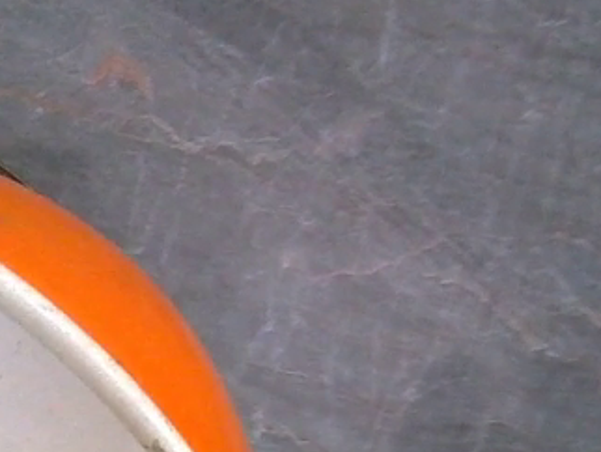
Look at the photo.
(1) is the camera less than 5 centimeters away from the orange bowl at 77,288
Write 1 for yes and 0 for no.
Solution: 0
